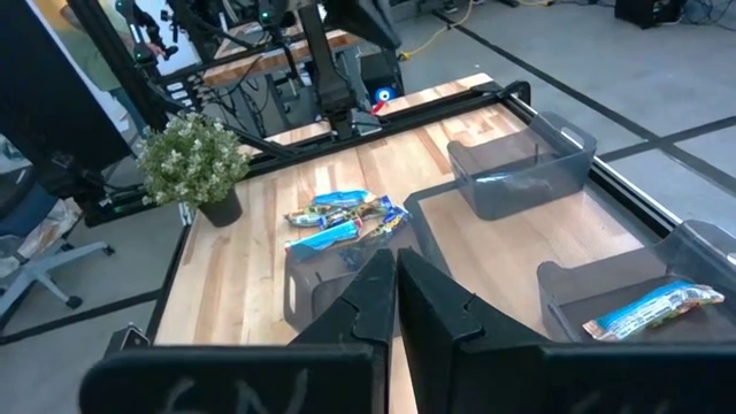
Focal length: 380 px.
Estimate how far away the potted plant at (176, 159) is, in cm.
62.3
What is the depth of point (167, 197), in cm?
62.4
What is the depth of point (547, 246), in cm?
51.8
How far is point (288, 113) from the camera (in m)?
2.888
